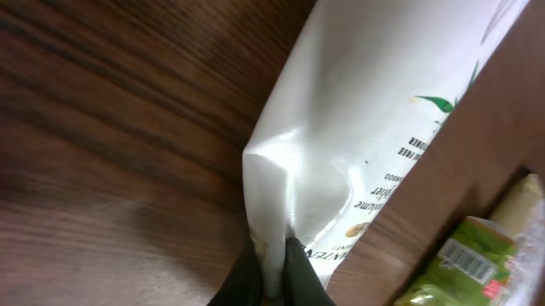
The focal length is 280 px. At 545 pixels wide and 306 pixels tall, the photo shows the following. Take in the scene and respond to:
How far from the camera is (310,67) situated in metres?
0.091

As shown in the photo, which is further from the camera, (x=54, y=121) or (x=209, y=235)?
(x=209, y=235)

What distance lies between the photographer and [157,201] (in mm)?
88

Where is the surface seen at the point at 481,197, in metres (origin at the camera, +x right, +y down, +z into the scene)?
(0.207, 0.045, 0.267)

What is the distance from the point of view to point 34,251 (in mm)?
75

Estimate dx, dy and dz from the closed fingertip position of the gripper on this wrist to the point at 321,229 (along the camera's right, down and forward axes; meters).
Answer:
(0.020, -0.006, 0.009)

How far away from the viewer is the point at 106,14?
0.064 m

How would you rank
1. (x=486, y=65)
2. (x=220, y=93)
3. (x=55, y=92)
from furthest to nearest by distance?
(x=486, y=65) > (x=220, y=93) > (x=55, y=92)

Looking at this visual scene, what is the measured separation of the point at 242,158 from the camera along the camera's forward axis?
0.099 m

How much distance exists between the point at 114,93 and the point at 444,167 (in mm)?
206

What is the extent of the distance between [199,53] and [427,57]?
0.077 metres

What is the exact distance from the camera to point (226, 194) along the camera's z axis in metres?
0.102

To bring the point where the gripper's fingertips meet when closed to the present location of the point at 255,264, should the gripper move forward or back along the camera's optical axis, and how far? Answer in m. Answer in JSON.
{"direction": "back", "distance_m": 0.020}

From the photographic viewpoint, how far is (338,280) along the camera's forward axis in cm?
17.4

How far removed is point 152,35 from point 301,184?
0.065 metres

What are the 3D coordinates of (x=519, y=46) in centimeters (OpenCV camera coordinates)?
(16.7, -7.1, 18.3)

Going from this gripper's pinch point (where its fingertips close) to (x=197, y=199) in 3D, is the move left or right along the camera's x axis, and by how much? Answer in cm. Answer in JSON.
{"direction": "left", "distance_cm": 2.5}

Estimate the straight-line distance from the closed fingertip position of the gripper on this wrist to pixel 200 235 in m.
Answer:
0.027

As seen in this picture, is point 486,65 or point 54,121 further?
point 486,65

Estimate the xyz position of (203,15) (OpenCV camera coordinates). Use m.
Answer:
(-0.018, -0.037, 0.075)

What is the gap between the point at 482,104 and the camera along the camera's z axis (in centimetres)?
18.9

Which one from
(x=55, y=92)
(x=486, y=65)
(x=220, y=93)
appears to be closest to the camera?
(x=55, y=92)

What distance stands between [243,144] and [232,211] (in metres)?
0.027

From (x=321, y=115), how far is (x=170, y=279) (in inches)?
3.24

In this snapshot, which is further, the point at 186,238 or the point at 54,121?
the point at 186,238

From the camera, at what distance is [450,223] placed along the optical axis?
0.811 ft
